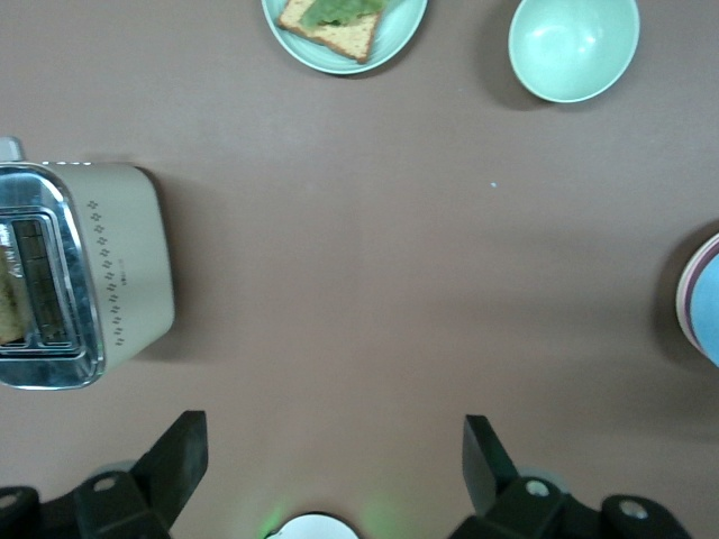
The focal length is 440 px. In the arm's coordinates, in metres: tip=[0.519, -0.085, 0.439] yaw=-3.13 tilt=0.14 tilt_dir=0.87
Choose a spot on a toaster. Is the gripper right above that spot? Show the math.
Toaster: at (83, 244)
Going straight down, the gripper lands at: (385, 257)
Gap right in the picture ≈ -0.313 m
Gap up in the picture ≈ 0.042 m
Picture right, in the arm's axes = (cos(yaw), sin(yaw)) = (cos(-3.13), sin(-3.13)) = (-1.000, -0.012)
Picture up, in the arm's axes = (-sin(yaw), cos(yaw)) = (0.012, -1.000)
Move = gap right × picture right + gap up × picture up = -0.313 × (-1.000, -0.012) + 0.042 × (0.012, -1.000) = (0.314, -0.038) m
Goal = tip + move = (0.519, -0.085) + (0.314, -0.038) = (0.833, -0.123) m
Distance to move = √(0.314² + (-0.038)²) = 0.316 m
Lined up (within 0.02 m)? 0.316 ≥ 0.02, so no
